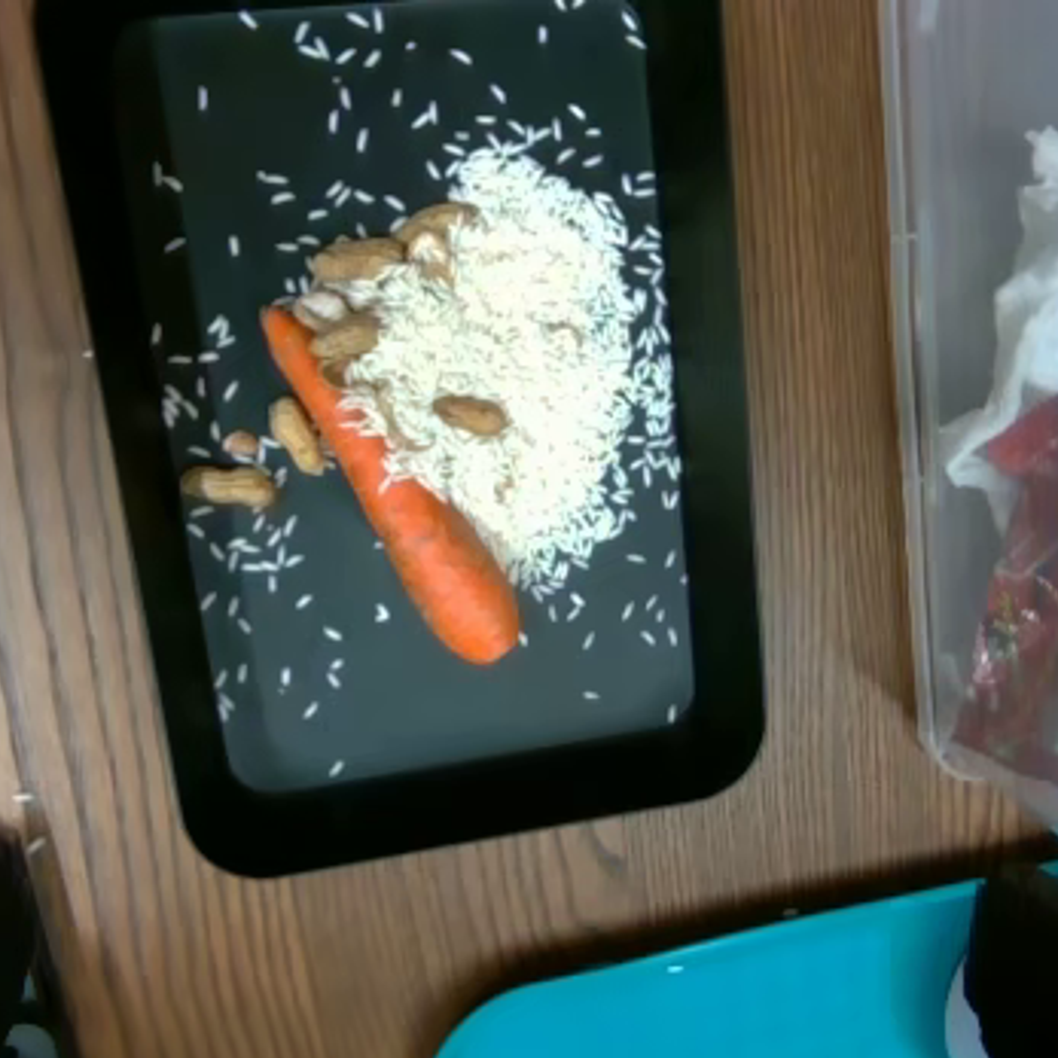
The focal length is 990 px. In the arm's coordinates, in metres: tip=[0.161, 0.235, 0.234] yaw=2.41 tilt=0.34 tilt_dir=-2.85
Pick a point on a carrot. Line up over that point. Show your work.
Carrot: pixel (455, 583)
Where the gripper would land: (370, 537)
Offset right in the picture ≈ 0.025 m
Offset up in the picture ≈ -0.013 m
Picture right, in the arm's axes = (cos(yaw), sin(yaw)) = (cos(2.41), sin(2.41)) = (-0.744, 0.668)
Picture up, in the arm's axes = (-sin(yaw), cos(yaw)) = (-0.668, -0.744)
Move = offset right × picture right + offset up × picture up = 0.025 × (-0.744, 0.668) + (-0.013) × (-0.668, -0.744) = (-0.010, 0.026) m
Target = tip + move = (0.161, 0.235) + (-0.010, 0.026) = (0.151, 0.261) m
Length of the move = √((-0.010)² + 0.026²) = 0.028 m
Already lined up (within 0.02 m)? 0.028 ≥ 0.02, so no
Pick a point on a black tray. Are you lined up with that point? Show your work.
Black tray: pixel (449, 751)
Where the gripper would land: (370, 537)
Offset right in the picture ≈ 0.026 m
Offset up in the picture ≈ -0.077 m
Picture right, in the arm's axes = (cos(yaw), sin(yaw)) = (cos(2.41), sin(2.41)) = (-0.744, 0.668)
Picture up, in the arm's axes = (-sin(yaw), cos(yaw)) = (-0.668, -0.744)
Move = offset right × picture right + offset up × picture up = 0.026 × (-0.744, 0.668) + (-0.077) × (-0.668, -0.744) = (0.032, 0.075) m
Target = tip + move = (0.161, 0.235) + (0.032, 0.075) = (0.193, 0.310) m
Length of the move = √(0.032² + 0.075²) = 0.082 m
Lined up (within 0.02 m)? 0.082 ≥ 0.02, so no
